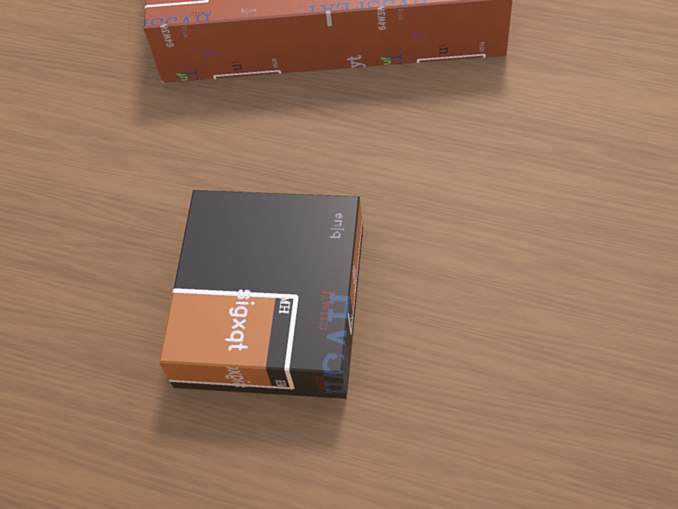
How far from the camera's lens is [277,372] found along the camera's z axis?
0.392 meters

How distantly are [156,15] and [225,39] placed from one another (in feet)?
0.110

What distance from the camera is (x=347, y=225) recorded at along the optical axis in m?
0.418

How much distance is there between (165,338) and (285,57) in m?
0.160

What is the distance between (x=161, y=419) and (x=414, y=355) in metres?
0.107

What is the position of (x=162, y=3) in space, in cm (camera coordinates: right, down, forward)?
(-8.2, -11.7, 46.9)

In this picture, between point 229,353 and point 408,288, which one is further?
point 408,288

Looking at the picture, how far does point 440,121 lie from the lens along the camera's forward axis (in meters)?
0.474

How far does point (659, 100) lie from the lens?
1.546 feet

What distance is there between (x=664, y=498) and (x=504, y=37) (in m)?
0.222

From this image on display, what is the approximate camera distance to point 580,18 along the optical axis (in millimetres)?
499

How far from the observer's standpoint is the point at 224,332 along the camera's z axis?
398mm

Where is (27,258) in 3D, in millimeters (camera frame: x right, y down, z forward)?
(-140, 2, 454)

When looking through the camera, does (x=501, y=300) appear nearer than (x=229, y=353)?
No

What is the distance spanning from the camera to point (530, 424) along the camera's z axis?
0.399 m

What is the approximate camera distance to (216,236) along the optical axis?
0.420m

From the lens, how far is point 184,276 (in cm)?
41.2

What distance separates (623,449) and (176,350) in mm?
178

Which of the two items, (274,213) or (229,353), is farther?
(274,213)

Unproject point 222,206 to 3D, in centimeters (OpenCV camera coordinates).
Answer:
(-4.9, -2.0, 42.7)

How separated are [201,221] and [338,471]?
0.387ft
